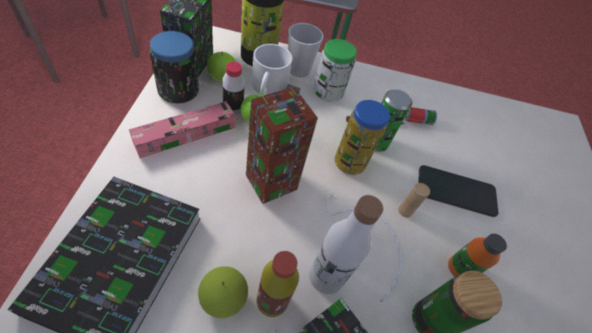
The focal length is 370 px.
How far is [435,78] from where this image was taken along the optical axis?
2.14m

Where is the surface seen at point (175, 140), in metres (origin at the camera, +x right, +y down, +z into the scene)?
(-0.227, -0.049, 0.697)

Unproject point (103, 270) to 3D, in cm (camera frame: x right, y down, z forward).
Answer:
(-27.4, 14.8, 52.8)

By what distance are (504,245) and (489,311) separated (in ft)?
0.47

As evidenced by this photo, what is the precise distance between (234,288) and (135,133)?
34.5 centimetres

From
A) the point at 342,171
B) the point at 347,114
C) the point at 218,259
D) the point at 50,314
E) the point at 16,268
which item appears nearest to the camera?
the point at 50,314

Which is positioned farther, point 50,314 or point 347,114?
point 347,114

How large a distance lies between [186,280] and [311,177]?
29.1 centimetres

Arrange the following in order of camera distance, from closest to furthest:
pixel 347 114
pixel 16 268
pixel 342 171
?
pixel 342 171 < pixel 347 114 < pixel 16 268

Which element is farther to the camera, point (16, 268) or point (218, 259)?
point (16, 268)

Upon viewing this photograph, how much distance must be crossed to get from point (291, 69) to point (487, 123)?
0.48 meters

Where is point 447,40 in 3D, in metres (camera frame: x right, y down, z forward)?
(0.978, -0.818, 2.401)

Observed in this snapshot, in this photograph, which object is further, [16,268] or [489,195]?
[16,268]

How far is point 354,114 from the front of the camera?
0.64m

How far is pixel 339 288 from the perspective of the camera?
583 mm

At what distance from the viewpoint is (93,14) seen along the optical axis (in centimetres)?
202.4

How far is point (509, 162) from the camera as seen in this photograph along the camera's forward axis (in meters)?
0.82

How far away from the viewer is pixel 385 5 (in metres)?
2.54

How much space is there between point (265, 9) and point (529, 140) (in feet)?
2.21

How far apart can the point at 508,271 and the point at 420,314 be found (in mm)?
222

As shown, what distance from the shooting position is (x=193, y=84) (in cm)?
75.7

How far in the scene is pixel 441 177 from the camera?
2.483ft

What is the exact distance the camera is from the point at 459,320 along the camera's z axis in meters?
0.48
